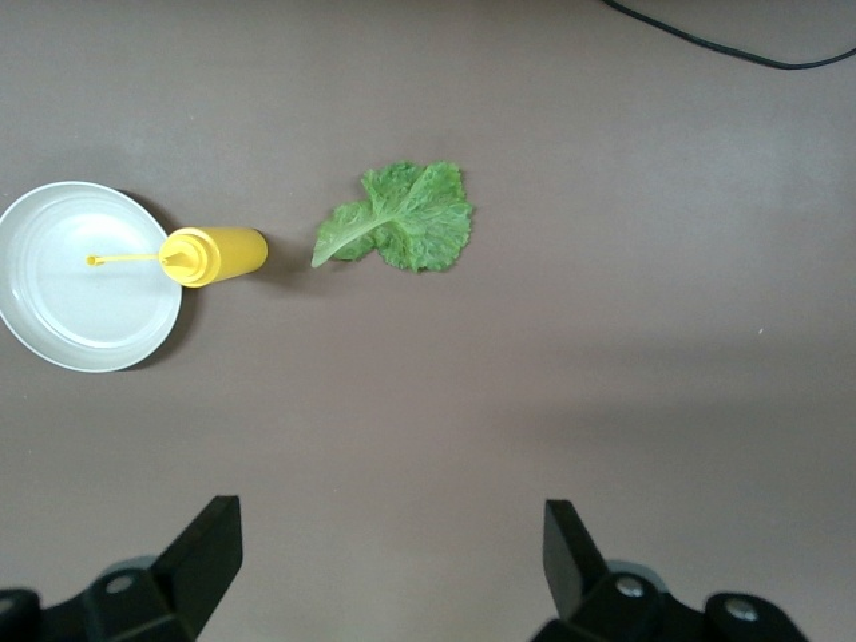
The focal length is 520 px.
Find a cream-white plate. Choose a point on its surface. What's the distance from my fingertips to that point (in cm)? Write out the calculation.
Where the fingertips would meet: at (397, 511), depth ≈ 16.4 cm
Cream-white plate: at (94, 320), depth ≈ 55.6 cm
Ahead = object depth - fingertip depth = 55.6 - 16.4 = 39.2 cm
Right of the fingertips ≈ -35.5 cm
Down from the fingertips ≈ -6.3 cm
Distance = √(ahead² + right² + down²) = √(39.2² + (-35.5)² + (-6.3)²) = 53.3 cm
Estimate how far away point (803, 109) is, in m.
0.528
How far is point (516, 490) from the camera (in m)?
0.595
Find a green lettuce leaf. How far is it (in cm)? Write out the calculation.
Position in the image: (415, 214)
Edge pixels: (334, 212), (470, 218)
Apparent span = √((470 - 334)² + (218 - 212)²) = 136 px
Physical span ≈ 14.1 cm
Distance = focal length × physical span / apparent span = 520 × 14.1 / 136 = 53.9 cm
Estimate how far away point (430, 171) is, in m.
0.520
